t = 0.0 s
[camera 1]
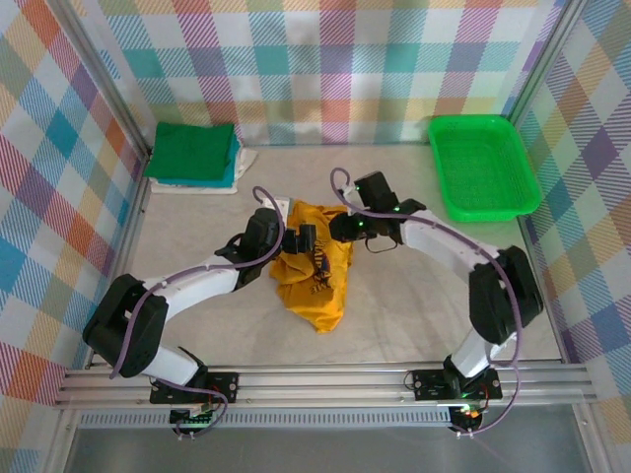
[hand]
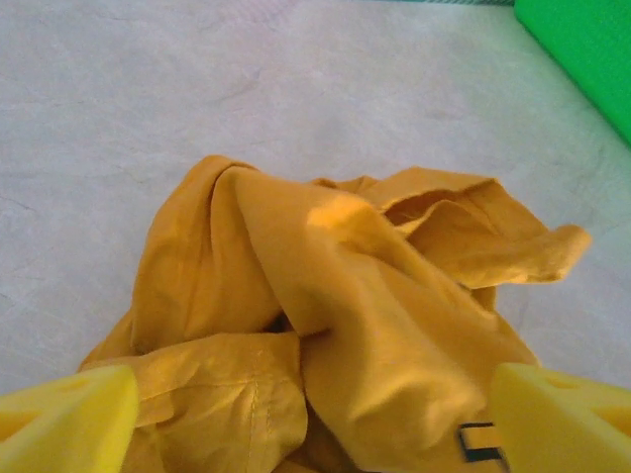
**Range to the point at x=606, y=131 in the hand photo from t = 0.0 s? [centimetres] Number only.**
42.0

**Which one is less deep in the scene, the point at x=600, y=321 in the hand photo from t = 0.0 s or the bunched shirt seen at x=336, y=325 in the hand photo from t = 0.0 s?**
bunched shirt seen at x=336, y=325 in the hand photo from t = 0.0 s

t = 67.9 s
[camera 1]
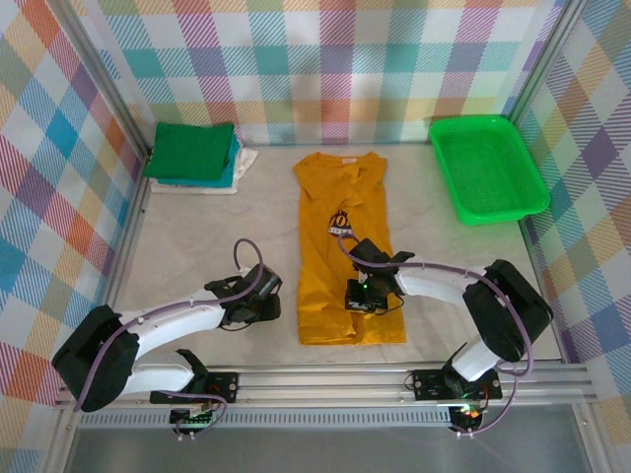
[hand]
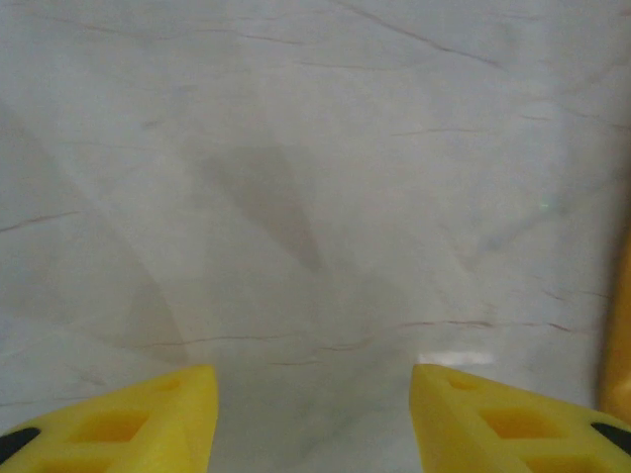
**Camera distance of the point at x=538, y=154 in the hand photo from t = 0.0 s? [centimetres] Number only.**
37.0

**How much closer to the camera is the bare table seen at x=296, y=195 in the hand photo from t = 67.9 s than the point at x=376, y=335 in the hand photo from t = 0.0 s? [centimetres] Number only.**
7.6

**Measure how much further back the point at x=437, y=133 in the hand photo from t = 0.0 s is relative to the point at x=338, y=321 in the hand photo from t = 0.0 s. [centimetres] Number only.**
17.5

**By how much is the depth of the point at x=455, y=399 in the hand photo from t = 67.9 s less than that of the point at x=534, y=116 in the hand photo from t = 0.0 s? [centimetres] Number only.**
33.0

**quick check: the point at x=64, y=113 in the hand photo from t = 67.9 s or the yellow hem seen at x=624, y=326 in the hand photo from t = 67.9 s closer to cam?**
point at x=64, y=113 in the hand photo from t = 67.9 s

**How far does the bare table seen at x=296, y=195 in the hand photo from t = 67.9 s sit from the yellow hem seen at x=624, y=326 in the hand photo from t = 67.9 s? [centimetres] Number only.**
9.5

